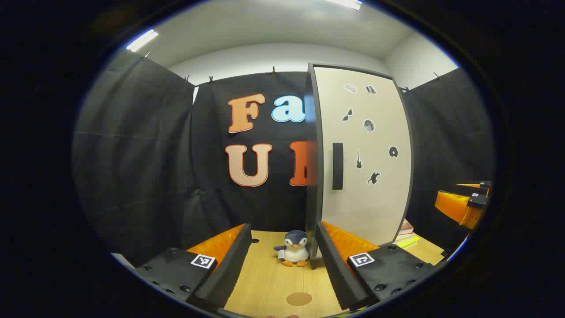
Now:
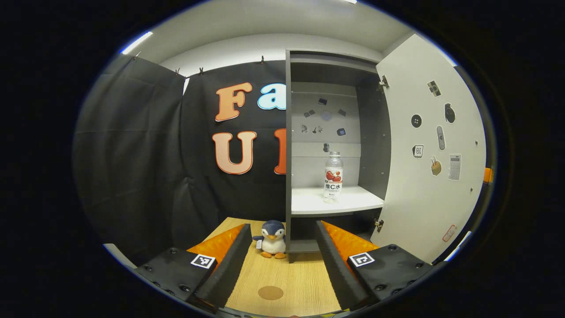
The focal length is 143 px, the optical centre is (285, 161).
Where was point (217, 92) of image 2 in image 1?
[229, 102]
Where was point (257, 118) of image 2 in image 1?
[271, 130]
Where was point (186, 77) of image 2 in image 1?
[195, 86]
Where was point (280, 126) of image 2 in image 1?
[295, 138]
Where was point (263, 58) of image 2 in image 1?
[274, 69]
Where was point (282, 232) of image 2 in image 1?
[306, 241]
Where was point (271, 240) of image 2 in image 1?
[294, 249]
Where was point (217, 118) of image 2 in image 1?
[230, 130]
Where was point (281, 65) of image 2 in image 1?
[293, 77]
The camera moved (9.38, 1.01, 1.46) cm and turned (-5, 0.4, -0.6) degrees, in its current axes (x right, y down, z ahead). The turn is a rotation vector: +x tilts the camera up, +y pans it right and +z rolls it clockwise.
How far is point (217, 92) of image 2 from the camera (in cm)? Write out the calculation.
Match in image 1: (229, 102)
Lens distortion: too large to triangulate
Depth ≈ 89.8 cm
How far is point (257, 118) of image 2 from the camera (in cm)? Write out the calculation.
Match in image 1: (271, 130)
Lens distortion: too large to triangulate
Depth ≈ 89.5 cm
